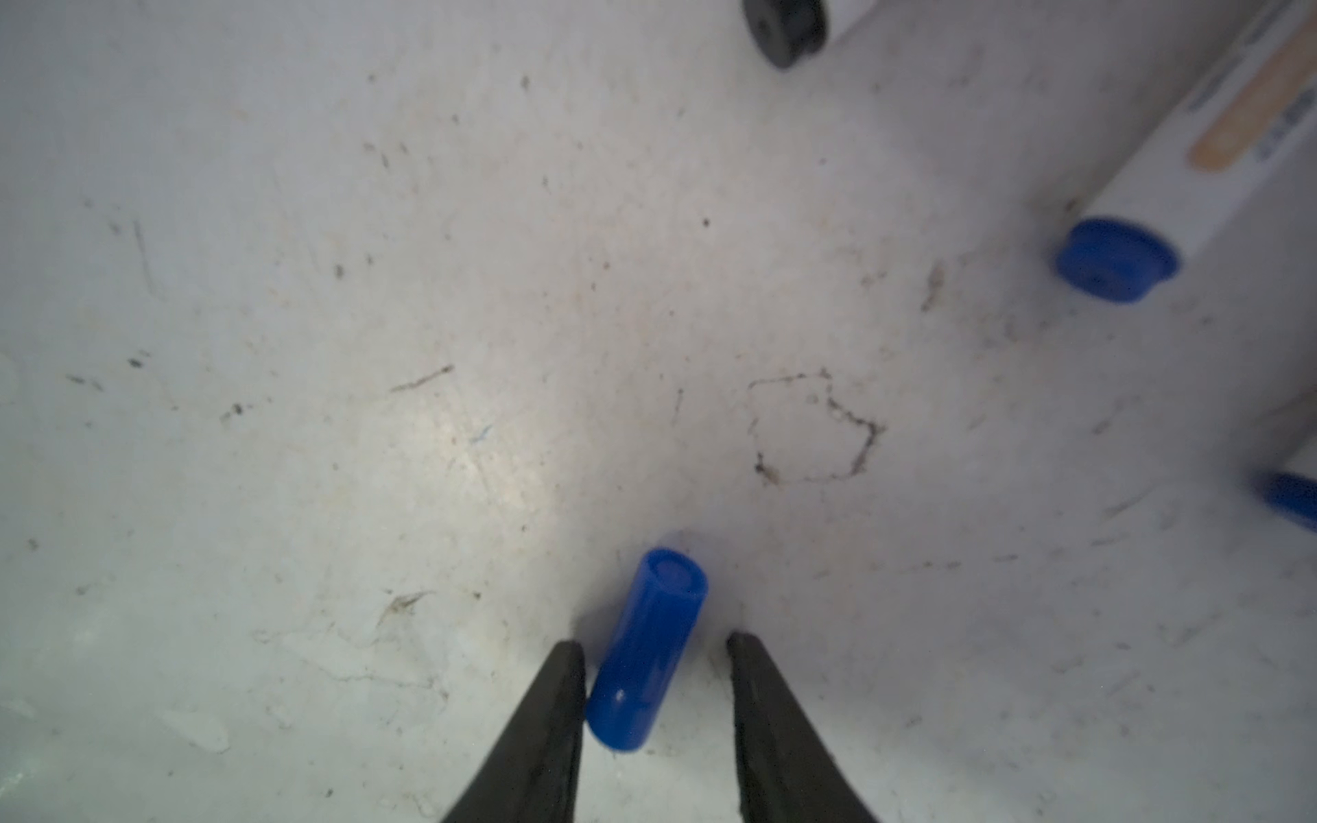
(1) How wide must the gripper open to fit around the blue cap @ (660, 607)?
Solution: 1.3 cm, roughly.
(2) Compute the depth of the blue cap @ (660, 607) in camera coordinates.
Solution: Depth: 8.3 cm.
